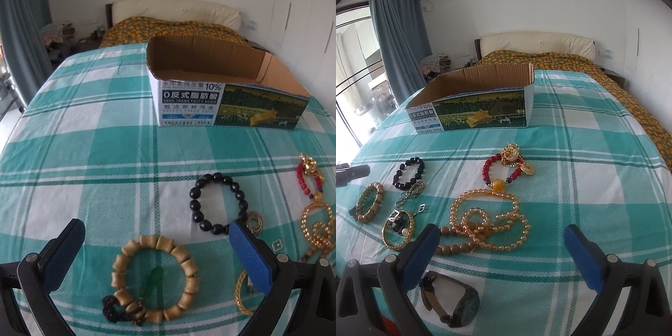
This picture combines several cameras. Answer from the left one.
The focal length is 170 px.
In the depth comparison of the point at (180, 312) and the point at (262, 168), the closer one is the point at (180, 312).
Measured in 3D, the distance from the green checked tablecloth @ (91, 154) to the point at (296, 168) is 32.1 centimetres.
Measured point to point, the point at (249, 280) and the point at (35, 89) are 186.0 centimetres apart.
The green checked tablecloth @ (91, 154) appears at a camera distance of 22.2 centimetres.
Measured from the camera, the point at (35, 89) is 113.5 centimetres away.
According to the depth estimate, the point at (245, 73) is 36.6 centimetres from the camera.
